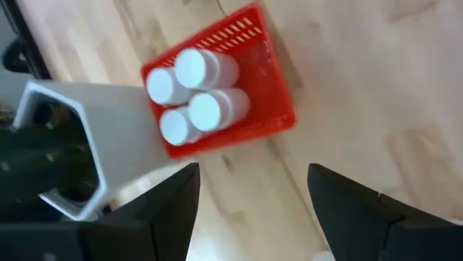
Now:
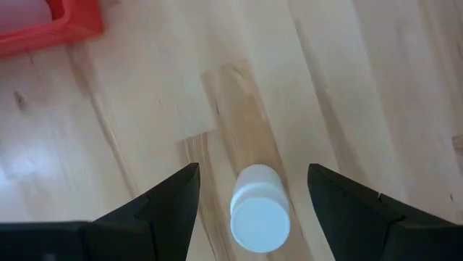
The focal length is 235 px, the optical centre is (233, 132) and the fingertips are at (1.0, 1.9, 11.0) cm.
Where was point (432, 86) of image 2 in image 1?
out of view
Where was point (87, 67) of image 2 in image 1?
[280, 140]
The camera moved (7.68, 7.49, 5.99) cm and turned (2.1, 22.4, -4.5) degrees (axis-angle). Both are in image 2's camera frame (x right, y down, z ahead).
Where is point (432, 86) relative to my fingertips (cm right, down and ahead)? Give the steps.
In image 1: out of view, so can't triangulate
Estimated depth ≈ 19.3 cm
Right of the camera ≈ 16.6 cm
Down from the camera ≈ -3.8 cm
From the fingertips = (right, down, depth) - fingertips = (16.6, -3.8, 19.3) - (1.0, 1.9, 11.0) = (15.6, -5.7, 8.3) cm
Is that point where the fingertips would close? no
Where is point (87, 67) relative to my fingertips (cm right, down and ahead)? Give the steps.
In image 1: (280, 140)
Lens distortion: small
Corrected for the turn = (280, 140) rotated by (-2.1, -22.4, 4.5) degrees = (186, 149)
Shift in x = 186 - 87 = 99 px
Pixels from centre = 186 - 233 = -47 px
Depth = (focal length * move right - pixels from centre * move ahead) / shift = (235 * 7.68 - (-47) * 5.99) / 99 = (1804.8 - (-281.53)) / 99 = 2086.33 / 99 = 21.1 cm
Right of the camera ≈ -13.3 cm
Down from the camera ≈ -5.9 cm
From the fingertips = (right, down, depth) - fingertips = (-13.3, -5.9, 21.1) - (1.0, 1.9, 11.0) = (-14.3, -7.8, 10.1) cm
Is that point where the fingertips would close? no
